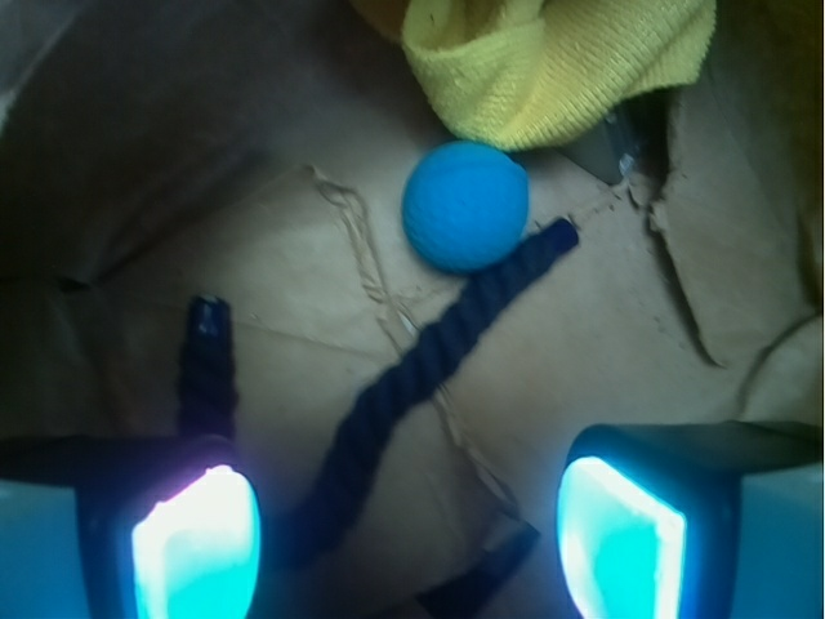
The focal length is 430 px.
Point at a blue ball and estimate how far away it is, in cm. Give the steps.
Pixel: (468, 192)
Opposite edges: (465, 142), (465, 272)
Apparent size = 272 - 142 = 130 px
Physical size: about 4.2 cm
Depth = focal length * physical size / apparent size = 430 * 4.2 / 130 = 13.9 cm
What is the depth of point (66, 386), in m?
0.16
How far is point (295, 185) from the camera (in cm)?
15.9
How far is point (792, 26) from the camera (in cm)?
14.0
